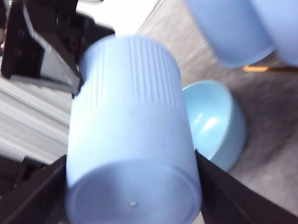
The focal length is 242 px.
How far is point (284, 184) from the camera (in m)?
0.209
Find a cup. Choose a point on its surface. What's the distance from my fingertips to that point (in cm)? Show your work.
Where the fingertips would meet: at (131, 162), depth ~ 12.3 cm
Cup: at (131, 154), depth ~ 8.9 cm
Ahead = object depth - fingertip depth = 8.9 - 12.3 = -3.4 cm
Right of the fingertips ~ -0.1 cm
Down from the fingertips ~ -1.1 cm
Total distance = sqrt(ahead**2 + right**2 + down**2) = sqrt((-3.4)**2 + (-0.1)**2 + (-1.1)**2) = 3.6 cm
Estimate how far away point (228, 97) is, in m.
0.238
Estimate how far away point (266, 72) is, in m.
0.288
